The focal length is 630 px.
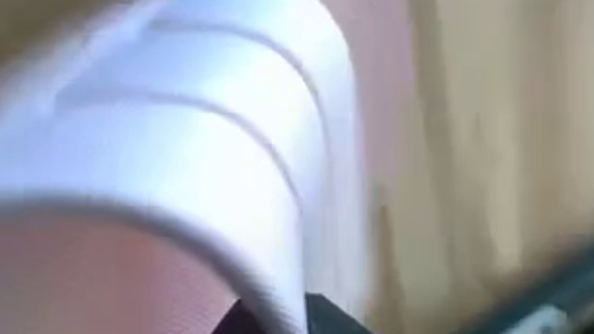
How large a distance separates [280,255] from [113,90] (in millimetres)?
41

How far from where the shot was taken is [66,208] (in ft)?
0.267

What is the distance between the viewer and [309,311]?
0.306 ft

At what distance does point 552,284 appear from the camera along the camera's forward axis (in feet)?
1.162

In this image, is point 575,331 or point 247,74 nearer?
point 247,74

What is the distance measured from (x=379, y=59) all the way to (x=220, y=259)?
0.193 m

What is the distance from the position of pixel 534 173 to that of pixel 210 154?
0.278m

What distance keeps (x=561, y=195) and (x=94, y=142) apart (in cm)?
31.5

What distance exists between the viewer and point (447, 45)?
0.942ft

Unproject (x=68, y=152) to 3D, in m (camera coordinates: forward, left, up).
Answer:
(0.089, 0.033, 0.002)

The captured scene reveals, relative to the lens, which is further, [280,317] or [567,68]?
[567,68]

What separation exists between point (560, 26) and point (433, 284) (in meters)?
0.143

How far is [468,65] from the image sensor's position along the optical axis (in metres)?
0.297

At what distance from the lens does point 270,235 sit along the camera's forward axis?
0.092 m

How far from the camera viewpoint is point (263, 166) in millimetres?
103

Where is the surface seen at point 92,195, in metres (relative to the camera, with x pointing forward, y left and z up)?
(0.081, 0.027, -0.004)

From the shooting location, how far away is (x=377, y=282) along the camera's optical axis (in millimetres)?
284

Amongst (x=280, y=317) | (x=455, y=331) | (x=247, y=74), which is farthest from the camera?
(x=455, y=331)

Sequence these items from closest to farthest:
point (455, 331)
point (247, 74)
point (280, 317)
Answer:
point (280, 317) < point (247, 74) < point (455, 331)

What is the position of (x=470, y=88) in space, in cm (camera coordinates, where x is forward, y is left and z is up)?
(30.0, -7.8, 3.5)

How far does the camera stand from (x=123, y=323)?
0.499 feet

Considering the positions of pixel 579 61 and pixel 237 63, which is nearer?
pixel 237 63

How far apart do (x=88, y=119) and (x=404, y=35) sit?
19.5 centimetres
